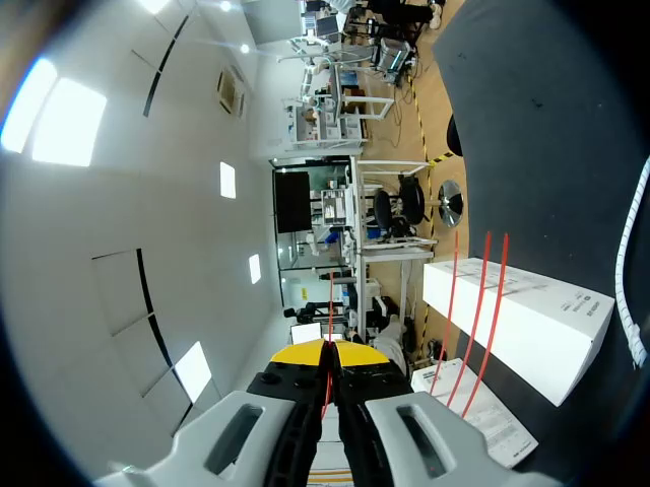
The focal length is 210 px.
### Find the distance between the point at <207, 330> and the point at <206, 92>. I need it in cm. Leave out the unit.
340

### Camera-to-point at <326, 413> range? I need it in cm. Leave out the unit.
220

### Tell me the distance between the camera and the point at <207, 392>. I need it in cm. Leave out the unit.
197

